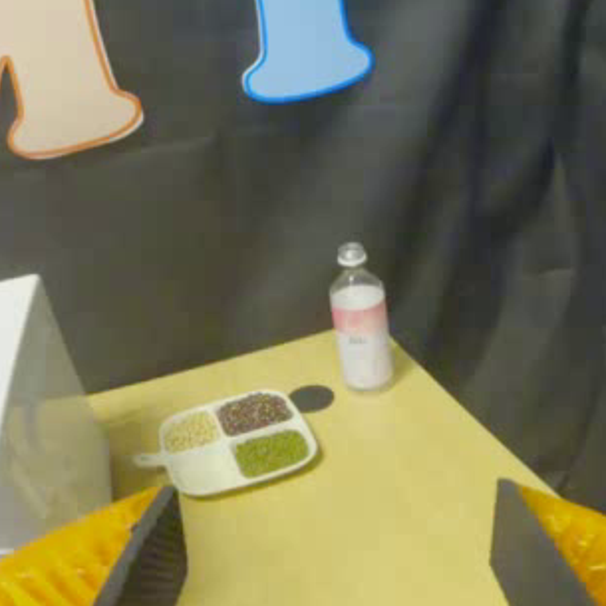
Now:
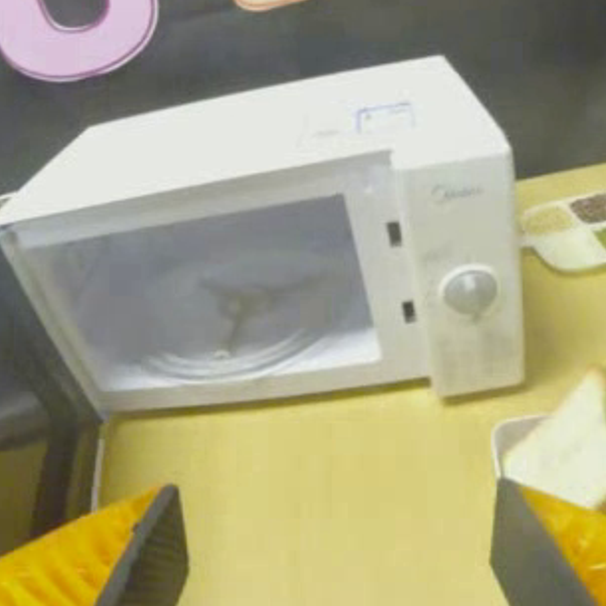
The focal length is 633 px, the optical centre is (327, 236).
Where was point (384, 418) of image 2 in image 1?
out of view
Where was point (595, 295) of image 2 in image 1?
[228, 523]
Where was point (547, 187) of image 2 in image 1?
[202, 385]
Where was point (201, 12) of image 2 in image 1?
out of view
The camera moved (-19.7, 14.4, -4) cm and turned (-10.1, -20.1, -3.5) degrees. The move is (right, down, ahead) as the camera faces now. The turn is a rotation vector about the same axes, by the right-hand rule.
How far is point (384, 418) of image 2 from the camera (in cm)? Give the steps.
Match in image 1: out of view, so can't triangulate
Depth ≈ 53.4 cm
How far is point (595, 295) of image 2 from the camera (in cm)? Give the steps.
Match in image 1: (228, 523)
Lens distortion: too large to triangulate
Depth ≈ 61.3 cm
